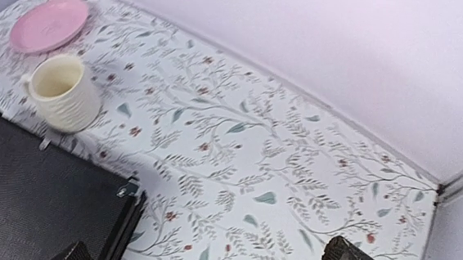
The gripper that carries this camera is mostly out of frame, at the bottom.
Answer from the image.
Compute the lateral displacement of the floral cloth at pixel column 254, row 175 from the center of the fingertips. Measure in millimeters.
I'd say 72 millimeters to the right.
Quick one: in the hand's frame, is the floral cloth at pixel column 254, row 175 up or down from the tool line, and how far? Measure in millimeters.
The gripper should go 153 millimeters down.
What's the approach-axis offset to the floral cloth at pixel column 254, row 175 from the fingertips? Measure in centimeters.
25.1 centimeters ahead.
